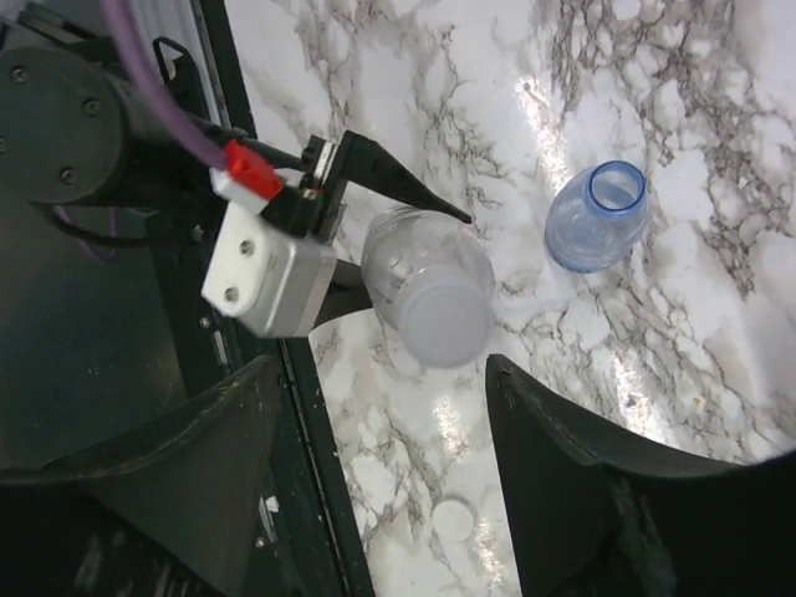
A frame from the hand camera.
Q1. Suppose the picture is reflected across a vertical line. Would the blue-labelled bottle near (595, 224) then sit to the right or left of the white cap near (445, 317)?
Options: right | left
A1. left

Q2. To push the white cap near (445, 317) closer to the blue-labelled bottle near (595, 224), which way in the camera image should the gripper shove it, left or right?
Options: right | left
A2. right

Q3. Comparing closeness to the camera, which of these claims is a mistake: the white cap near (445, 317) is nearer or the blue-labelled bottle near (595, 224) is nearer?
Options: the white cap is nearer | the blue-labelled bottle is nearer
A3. the blue-labelled bottle is nearer

